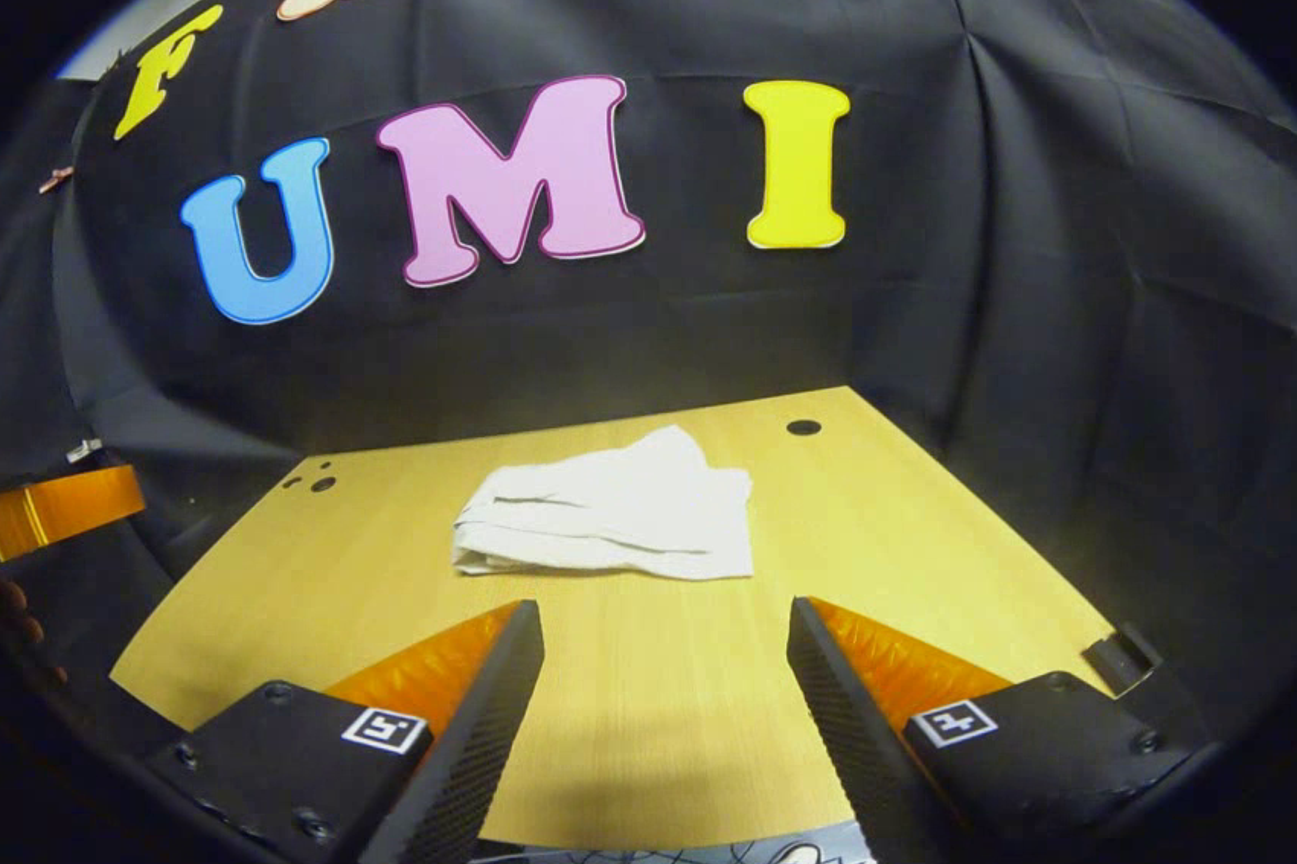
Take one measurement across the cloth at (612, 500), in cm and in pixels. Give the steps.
Physical size ~ 33.8 cm
Edges: (471, 496), (745, 504)
Size in the image = sqrt((745 - 471)**2 + (504 - 496)**2) = 274 px
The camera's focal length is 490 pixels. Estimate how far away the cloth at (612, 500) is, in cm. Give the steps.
Depth = focal length * physical size / size in the image = 490 * 33.8 / 274 = 60.4 cm
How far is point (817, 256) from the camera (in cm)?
73.7
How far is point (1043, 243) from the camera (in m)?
0.607
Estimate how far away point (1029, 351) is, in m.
0.680
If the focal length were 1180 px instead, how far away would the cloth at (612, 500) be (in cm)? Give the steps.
Depth = focal length * physical size / size in the image = 1180 * 33.8 / 274 = 145.6 cm
